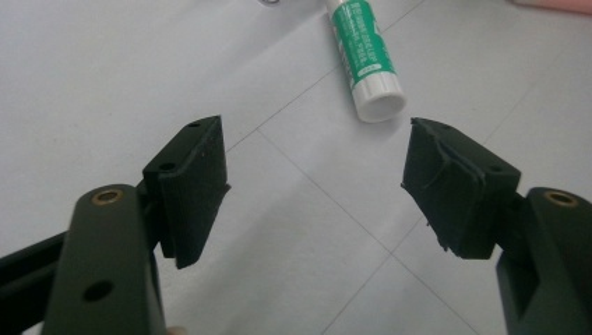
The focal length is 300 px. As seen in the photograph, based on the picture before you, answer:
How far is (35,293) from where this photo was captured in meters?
0.06

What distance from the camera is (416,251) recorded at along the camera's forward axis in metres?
0.14

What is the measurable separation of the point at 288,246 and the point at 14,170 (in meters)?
0.14

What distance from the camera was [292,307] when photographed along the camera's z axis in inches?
5.00

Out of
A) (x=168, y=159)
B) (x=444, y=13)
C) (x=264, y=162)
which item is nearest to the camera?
(x=168, y=159)

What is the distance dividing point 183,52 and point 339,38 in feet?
0.32

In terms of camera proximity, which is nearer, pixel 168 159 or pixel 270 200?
pixel 168 159

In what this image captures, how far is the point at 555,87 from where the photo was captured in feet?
0.60

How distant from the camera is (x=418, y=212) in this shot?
0.479 feet

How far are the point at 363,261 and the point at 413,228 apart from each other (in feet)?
0.10

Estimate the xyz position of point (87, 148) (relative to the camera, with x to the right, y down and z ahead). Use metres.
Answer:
(-0.111, -0.010, 0.159)

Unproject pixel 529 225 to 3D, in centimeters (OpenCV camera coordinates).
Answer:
(5.2, 1.3, 6.7)

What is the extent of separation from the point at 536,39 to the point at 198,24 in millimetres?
225

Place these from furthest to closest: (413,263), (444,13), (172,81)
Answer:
(444,13) > (172,81) > (413,263)

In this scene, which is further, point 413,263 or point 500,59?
point 500,59

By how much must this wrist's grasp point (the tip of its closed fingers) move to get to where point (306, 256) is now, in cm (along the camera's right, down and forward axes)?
(0.0, 4.5, 2.9)

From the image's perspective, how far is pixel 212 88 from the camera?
0.584 ft

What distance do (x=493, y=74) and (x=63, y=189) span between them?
249mm

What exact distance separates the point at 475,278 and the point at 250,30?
0.19 metres

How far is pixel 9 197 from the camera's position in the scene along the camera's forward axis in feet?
0.48

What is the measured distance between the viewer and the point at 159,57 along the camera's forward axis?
0.19 m

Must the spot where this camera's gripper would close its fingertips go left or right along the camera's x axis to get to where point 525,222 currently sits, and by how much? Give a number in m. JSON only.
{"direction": "right", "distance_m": 0.048}

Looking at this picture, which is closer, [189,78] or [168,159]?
[168,159]

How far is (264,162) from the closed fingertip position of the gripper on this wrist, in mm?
54

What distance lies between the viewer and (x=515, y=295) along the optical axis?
6.7 centimetres

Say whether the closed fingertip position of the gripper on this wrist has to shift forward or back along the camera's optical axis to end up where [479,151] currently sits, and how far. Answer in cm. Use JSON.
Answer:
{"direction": "back", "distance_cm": 2.4}

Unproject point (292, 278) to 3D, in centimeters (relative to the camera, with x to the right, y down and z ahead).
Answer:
(-0.2, 4.8, 13.2)
